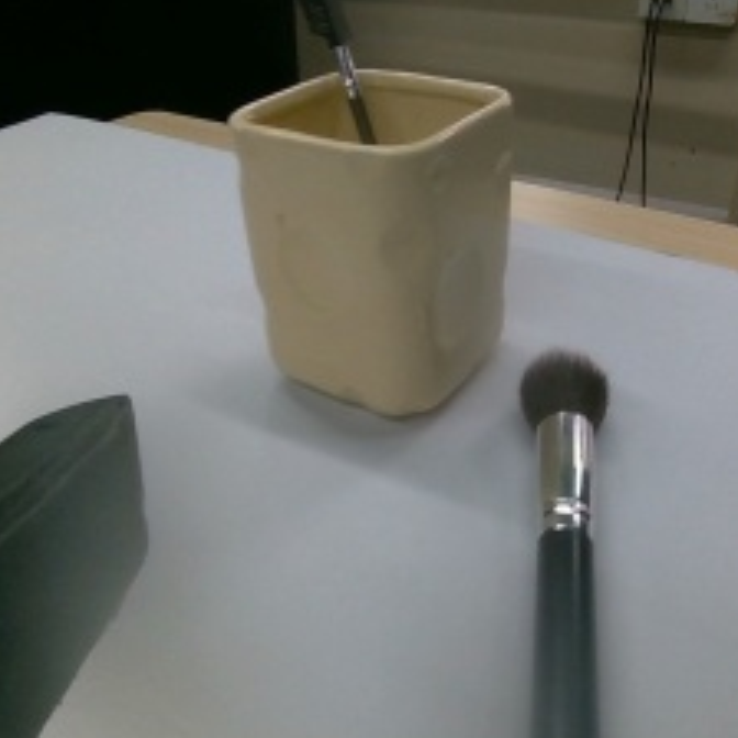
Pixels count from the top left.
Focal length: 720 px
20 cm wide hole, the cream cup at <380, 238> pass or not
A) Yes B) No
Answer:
A
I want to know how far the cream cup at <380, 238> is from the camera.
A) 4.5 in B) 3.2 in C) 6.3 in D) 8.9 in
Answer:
D
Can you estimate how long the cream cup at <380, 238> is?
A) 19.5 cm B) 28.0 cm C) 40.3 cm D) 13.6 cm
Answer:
D
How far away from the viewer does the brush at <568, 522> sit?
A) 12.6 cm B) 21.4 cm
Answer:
B
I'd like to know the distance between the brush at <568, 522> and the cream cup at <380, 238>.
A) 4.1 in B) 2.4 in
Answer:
A
